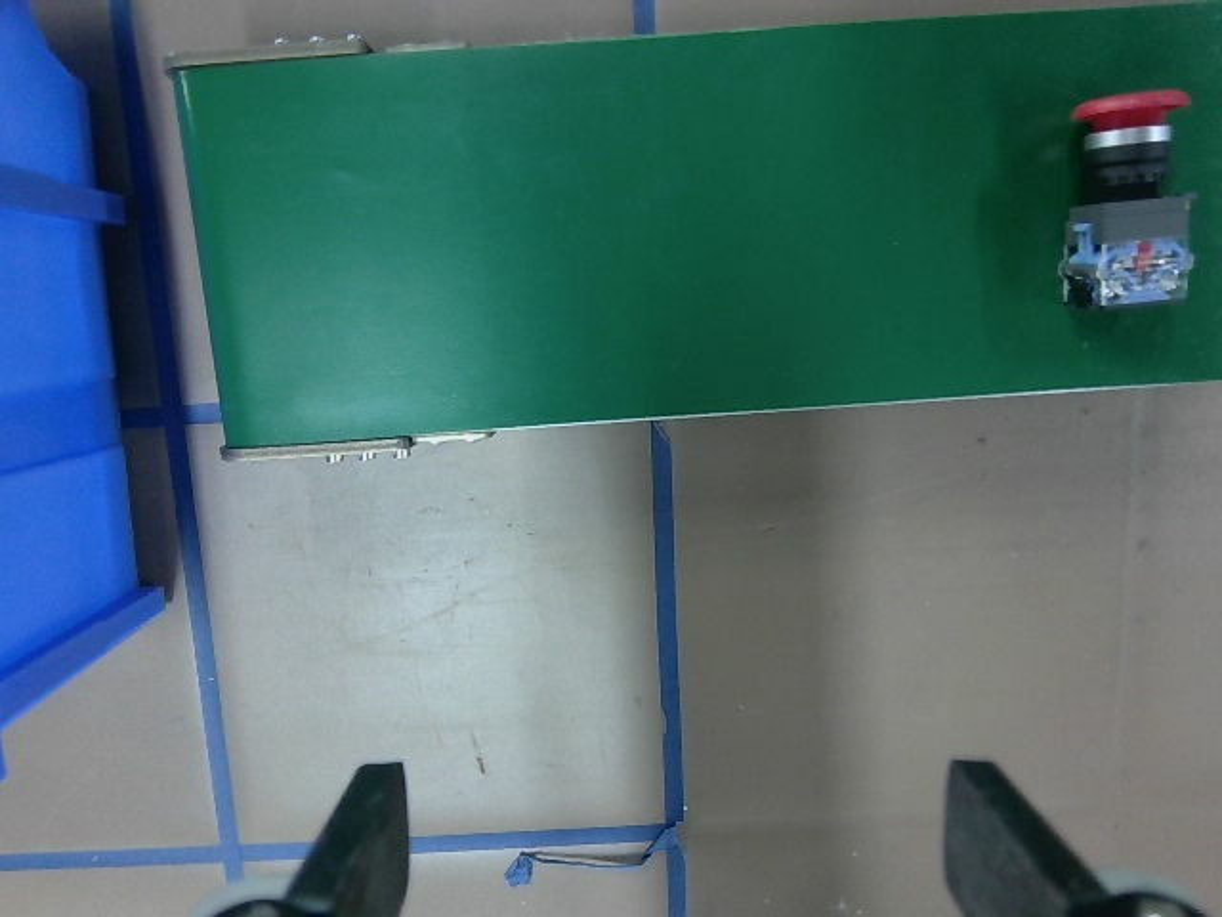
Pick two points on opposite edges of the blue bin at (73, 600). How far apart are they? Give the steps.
True size ≈ 25.4 cm
Edges: (82, 86), (82, 669)
Apparent size = 669 - 86 = 583 px
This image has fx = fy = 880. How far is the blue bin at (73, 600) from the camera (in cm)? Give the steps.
Distance from the camera = focal length × true size / apparent size = 880 × 25.4 / 583 = 38.3 cm
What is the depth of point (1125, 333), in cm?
36.4
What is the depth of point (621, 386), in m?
0.362
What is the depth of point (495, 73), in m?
0.341
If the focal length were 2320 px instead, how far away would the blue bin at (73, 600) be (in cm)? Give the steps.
Distance from the camera = focal length × true size / apparent size = 2320 × 25.4 / 583 = 101.1 cm
